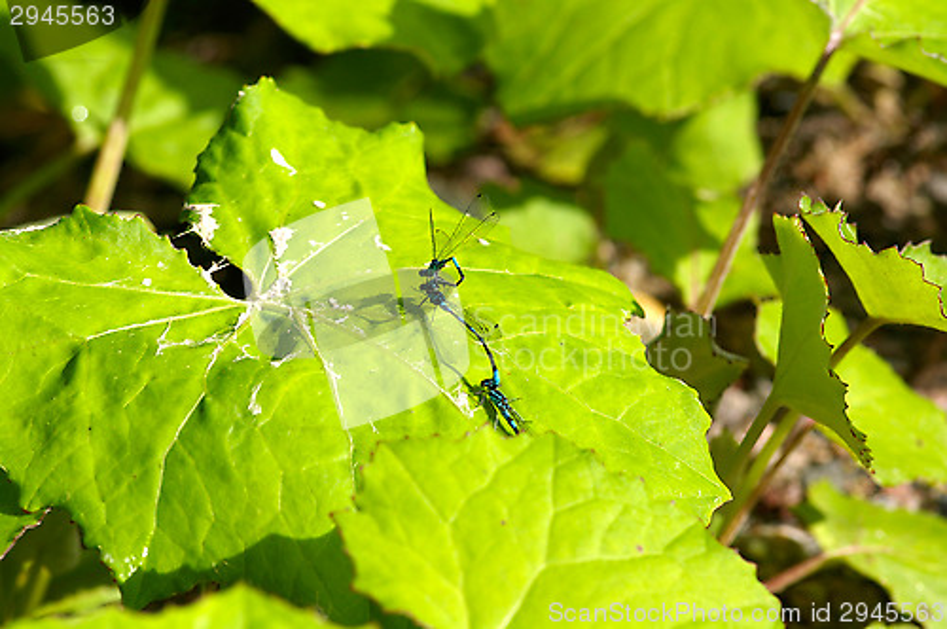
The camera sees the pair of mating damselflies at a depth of 31.6 cm.
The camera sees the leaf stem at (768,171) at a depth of 40.5 cm.
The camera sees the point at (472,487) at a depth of 27.2 cm.
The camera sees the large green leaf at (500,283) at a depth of 32.6 cm.
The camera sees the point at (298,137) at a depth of 34.6 cm.
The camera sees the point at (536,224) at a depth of 50.7 cm.
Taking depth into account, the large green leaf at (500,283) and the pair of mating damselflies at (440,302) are 1.8 cm apart.
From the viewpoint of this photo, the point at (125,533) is 28.4 cm away.
